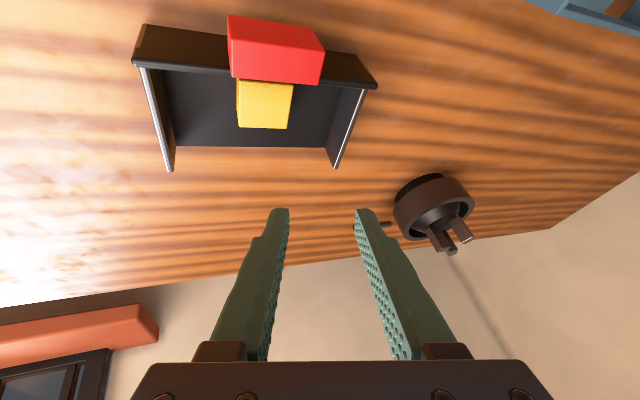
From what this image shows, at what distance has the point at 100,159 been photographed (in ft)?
1.110

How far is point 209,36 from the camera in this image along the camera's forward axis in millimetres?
255

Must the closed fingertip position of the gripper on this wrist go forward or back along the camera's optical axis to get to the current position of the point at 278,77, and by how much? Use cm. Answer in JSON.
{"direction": "forward", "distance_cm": 5.7}

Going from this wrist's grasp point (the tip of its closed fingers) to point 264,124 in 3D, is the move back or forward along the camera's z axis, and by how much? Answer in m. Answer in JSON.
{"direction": "forward", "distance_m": 0.141}

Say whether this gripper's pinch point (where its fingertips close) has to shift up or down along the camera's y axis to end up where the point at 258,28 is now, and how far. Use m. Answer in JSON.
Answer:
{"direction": "up", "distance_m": 0.152}

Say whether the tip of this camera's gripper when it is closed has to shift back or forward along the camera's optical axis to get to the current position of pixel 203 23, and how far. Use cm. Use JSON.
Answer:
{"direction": "forward", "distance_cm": 8.8}

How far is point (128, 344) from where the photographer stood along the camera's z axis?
1.011 meters

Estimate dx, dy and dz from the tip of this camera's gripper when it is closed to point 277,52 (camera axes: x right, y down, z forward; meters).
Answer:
(-0.035, -0.129, 0.042)

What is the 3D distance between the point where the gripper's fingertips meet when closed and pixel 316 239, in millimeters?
491

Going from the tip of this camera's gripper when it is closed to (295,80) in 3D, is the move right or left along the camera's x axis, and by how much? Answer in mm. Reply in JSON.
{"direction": "left", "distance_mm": 23}

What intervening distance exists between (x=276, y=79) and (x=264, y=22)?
5.1 centimetres

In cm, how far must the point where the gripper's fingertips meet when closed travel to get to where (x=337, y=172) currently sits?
31.7

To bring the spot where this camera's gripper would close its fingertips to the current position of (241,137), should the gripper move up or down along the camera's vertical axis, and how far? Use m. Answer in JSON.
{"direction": "up", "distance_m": 0.097}

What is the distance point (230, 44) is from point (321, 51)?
71 mm

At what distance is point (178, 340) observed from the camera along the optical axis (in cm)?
110.0

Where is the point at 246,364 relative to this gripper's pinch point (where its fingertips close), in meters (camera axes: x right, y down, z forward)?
(-0.017, 0.022, -0.112)

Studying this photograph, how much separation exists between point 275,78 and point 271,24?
0.049 metres

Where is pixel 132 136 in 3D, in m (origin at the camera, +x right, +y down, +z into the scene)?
(-0.229, -0.077, 0.325)

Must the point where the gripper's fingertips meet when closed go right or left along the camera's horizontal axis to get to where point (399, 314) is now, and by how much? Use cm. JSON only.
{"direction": "right", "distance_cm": 2.4}

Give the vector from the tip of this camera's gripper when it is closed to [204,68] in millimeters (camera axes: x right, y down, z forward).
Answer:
(-97, -121, 52)
